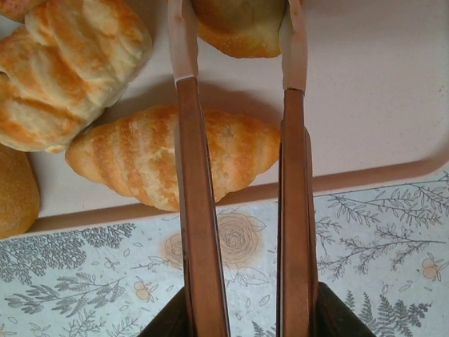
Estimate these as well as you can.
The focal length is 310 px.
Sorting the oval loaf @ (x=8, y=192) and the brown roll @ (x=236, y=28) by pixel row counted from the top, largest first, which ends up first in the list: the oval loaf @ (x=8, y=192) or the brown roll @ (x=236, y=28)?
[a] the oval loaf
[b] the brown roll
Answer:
a
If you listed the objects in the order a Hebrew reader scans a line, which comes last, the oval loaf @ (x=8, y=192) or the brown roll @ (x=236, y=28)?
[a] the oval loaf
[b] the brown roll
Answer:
a
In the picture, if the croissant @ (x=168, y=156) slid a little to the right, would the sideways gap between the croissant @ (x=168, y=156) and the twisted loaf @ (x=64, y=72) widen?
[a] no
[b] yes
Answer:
b
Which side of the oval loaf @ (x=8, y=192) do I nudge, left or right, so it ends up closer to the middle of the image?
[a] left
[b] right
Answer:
a
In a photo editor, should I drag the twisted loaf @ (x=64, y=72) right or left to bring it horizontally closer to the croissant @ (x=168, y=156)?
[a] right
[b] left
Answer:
a
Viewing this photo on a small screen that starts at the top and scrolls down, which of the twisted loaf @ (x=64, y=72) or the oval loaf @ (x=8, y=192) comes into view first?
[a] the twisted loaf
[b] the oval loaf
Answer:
a
